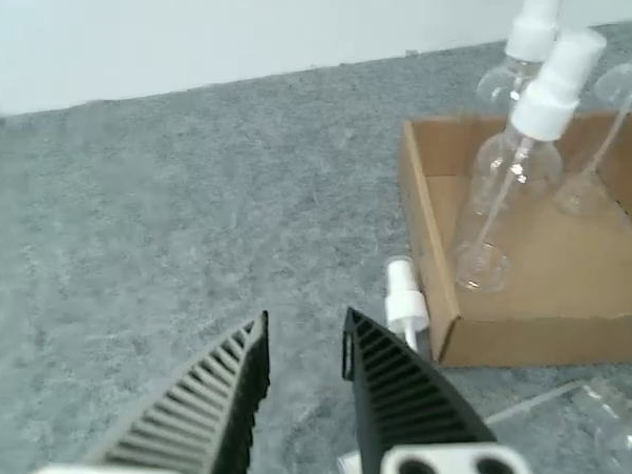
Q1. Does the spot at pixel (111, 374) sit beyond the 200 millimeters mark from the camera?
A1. Yep.

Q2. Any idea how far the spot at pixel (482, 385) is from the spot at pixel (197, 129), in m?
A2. 0.308 meters.

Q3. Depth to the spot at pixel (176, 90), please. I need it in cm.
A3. 46.3 centimeters.

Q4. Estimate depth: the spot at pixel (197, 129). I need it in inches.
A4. 16.5 inches.

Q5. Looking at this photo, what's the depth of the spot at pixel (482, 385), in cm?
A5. 25.1 centimeters.

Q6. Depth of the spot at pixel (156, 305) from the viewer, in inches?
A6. 11.7 inches.

